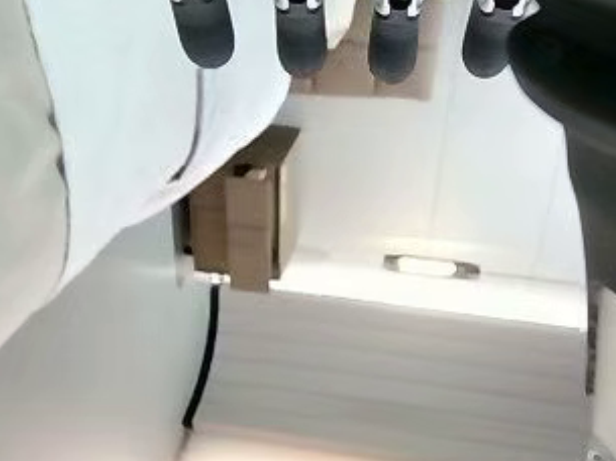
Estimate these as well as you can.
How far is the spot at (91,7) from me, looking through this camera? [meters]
about 0.622 m
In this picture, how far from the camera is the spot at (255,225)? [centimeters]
about 199.9 cm
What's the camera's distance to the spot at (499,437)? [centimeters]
about 243.5 cm
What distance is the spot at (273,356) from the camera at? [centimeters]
about 267.5 cm
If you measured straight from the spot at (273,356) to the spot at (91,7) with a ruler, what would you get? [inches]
about 86.1 in
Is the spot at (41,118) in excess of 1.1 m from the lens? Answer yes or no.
no
